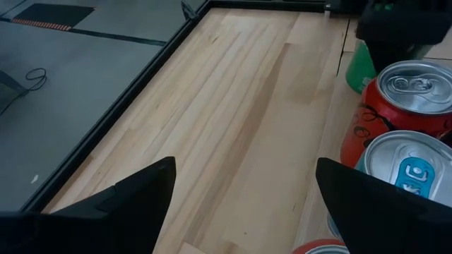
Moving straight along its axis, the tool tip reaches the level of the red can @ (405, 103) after 0.062 meters.
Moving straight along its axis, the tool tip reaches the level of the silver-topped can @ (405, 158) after 0.020 meters.
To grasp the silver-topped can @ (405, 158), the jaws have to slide right.
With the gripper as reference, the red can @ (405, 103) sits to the right.
